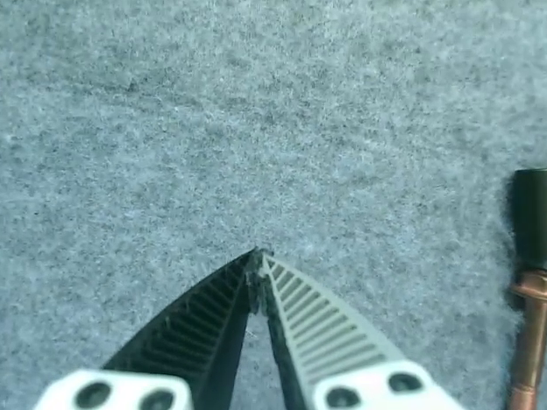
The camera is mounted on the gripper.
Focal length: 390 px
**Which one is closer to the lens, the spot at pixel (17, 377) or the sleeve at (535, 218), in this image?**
the sleeve at (535, 218)

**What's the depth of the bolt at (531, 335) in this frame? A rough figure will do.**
15 cm

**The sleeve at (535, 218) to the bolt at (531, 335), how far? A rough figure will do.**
5 cm

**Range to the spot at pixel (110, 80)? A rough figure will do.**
17 cm

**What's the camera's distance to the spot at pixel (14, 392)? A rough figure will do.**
18 cm

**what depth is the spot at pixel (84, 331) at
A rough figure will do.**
18 cm

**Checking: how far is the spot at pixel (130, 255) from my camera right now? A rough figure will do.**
17 cm

